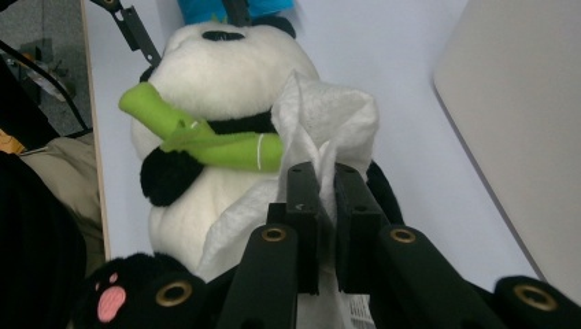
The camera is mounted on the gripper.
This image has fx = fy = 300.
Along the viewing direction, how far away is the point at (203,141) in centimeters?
Approximately 14.8 centimetres.
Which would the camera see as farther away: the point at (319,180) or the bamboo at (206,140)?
The bamboo at (206,140).
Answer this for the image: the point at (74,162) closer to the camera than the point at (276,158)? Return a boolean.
False
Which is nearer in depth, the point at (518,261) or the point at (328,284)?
The point at (328,284).
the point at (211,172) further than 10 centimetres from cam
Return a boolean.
True
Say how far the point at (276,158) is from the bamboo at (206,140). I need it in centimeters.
Approximately 4.0 centimetres.
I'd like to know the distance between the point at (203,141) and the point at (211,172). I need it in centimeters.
Approximately 1.7 centimetres.
